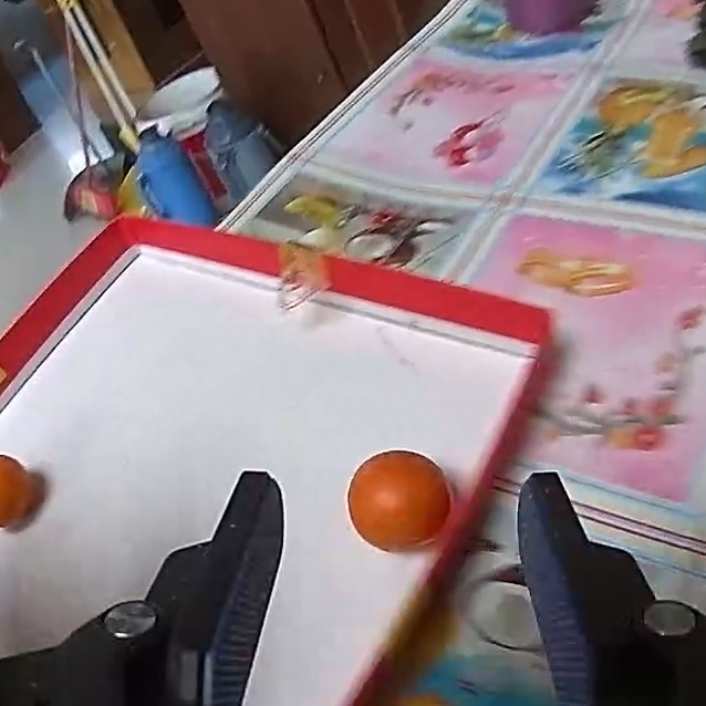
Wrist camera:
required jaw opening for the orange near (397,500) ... 3.3cm
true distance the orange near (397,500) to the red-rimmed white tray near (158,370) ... 15.9cm
